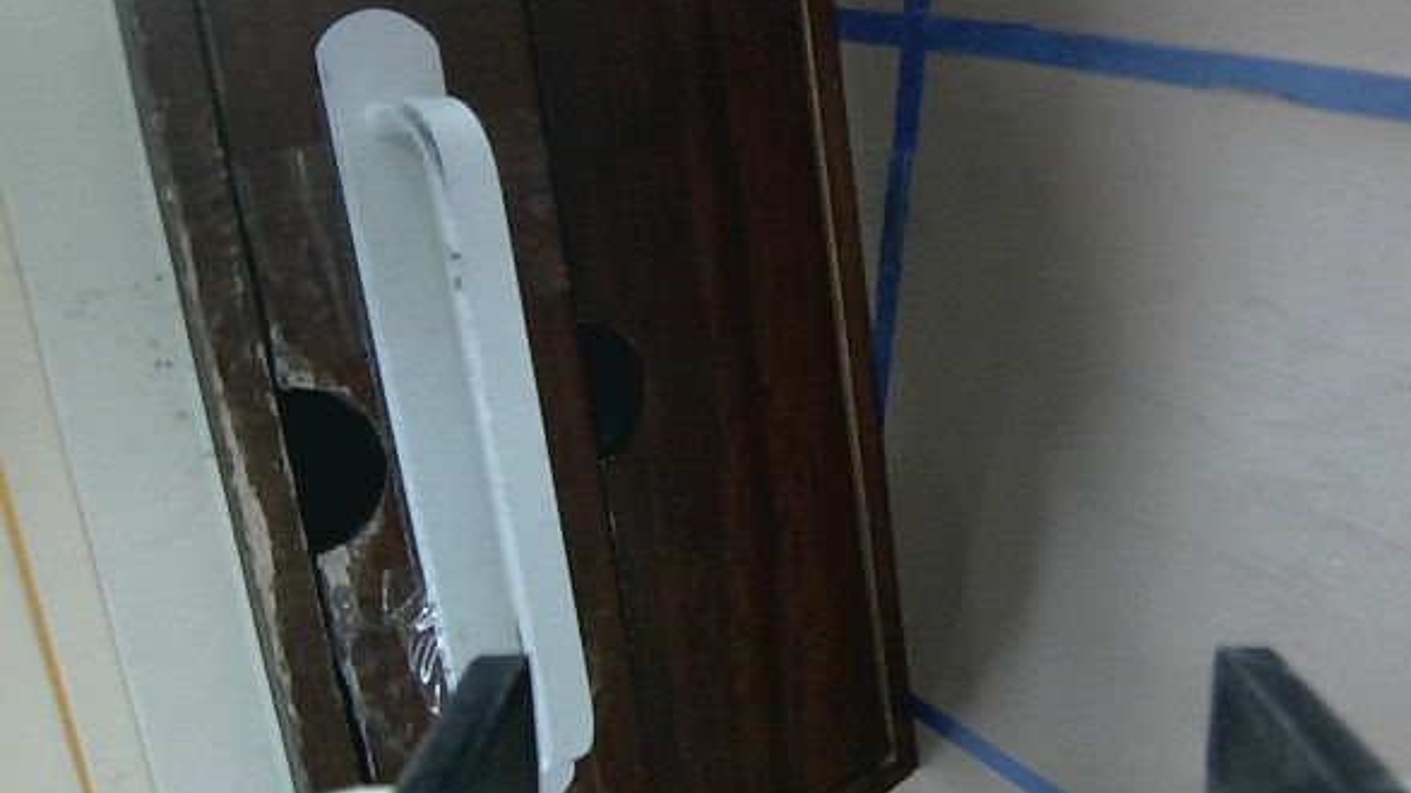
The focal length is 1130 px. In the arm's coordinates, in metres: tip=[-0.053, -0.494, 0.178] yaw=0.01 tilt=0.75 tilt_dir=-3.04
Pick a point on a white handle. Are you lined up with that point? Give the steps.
White handle: pixel (414, 154)
Where the gripper would land if it went straight down: (1326, 406)
Error right in the image ≈ -0.145 m
Error up in the image ≈ 0.065 m
Image right, in the arm's axes = (cos(yaw), sin(yaw)) = (cos(0.01), sin(0.01)) = (1.000, 0.010)
Image up, in the arm's axes = (-sin(yaw), cos(yaw)) = (-0.010, 1.000)
Move = error right × image right + error up × image up = -0.145 × (1.000, 0.010) + 0.065 × (-0.010, 1.000) = (-0.146, 0.064) m
Target = tip + move = (-0.053, -0.494) + (-0.146, 0.064) = (-0.199, -0.430) m
Length of the move = √((-0.146)² + 0.064²) = 0.159 m
Lined up (within 0.02 m)? 0.159 ≥ 0.02, so no
